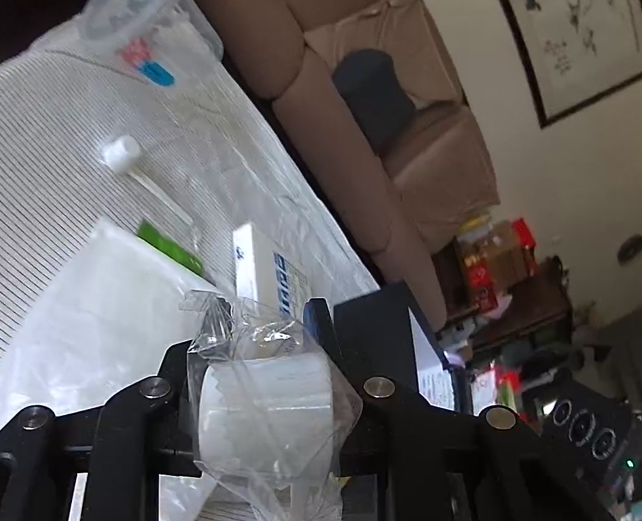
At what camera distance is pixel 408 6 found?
4.201ft

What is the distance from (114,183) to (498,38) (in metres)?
1.922

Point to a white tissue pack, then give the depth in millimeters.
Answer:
(266, 418), 74 millimeters

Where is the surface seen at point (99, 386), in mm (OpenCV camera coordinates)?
(-102, 63, 167)

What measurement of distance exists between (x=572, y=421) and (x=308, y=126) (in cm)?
100.5

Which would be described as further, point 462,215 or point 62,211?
point 462,215

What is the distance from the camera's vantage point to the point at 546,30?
5.101 feet

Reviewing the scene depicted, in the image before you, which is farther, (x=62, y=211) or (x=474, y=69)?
(x=474, y=69)

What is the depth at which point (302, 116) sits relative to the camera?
105.3 centimetres

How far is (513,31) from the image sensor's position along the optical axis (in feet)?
5.140

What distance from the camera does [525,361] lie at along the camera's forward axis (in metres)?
2.894

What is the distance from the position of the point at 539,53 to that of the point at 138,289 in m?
2.140

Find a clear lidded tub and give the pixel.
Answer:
(138, 2)

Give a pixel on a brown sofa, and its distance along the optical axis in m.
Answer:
(334, 48), 1.301 m

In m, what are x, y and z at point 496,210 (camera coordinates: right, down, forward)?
(1.078, -0.273, 2.314)

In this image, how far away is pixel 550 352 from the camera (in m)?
2.838

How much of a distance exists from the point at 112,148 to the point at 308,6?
50.19 inches

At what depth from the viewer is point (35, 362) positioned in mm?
148

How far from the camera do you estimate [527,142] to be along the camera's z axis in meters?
1.995

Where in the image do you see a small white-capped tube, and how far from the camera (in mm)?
(122, 153), 279 mm
